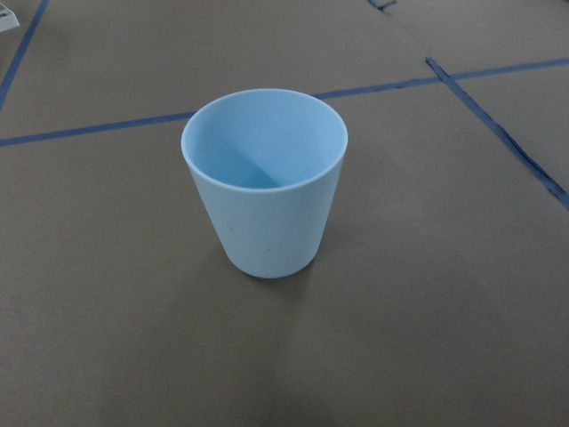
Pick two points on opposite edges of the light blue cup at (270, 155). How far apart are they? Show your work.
True span ≈ 10.1 cm
Opposite edges: (243, 91), (313, 257)
Span in the image = sqrt((313 - 243)^2 + (257 - 91)^2) = 180 px
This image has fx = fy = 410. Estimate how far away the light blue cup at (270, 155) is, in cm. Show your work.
Distance = focal length * true span / span in the image = 410 * 10.1 / 180 = 23.0 cm
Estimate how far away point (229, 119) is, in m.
0.222
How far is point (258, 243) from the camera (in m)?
0.211
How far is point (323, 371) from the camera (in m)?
0.206
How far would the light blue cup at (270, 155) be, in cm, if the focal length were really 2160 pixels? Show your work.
Distance = focal length * true span / span in the image = 2160 * 10.1 / 180 = 121.2 cm
